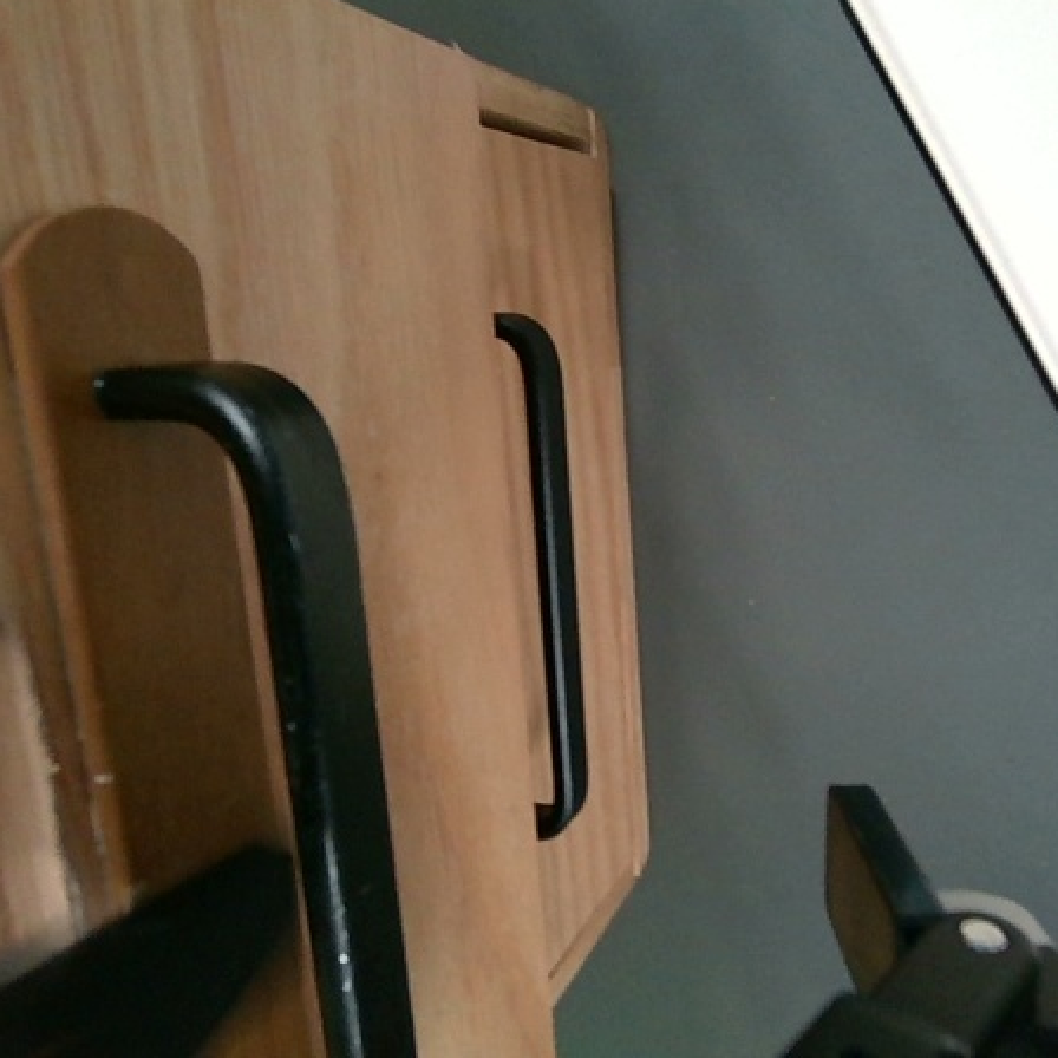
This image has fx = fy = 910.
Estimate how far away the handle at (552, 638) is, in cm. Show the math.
Actual size ≈ 16.1 cm
Opposite edges: (525, 318), (568, 826)
Apparent size = √((568 − 525)² + (826 − 318)²) = 510 px
Depth = focal length × actual size / apparent size = 910 × 16.1 / 510 = 28.7 cm
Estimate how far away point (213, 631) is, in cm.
13.9
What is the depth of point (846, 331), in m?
0.352
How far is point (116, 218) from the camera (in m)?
0.134
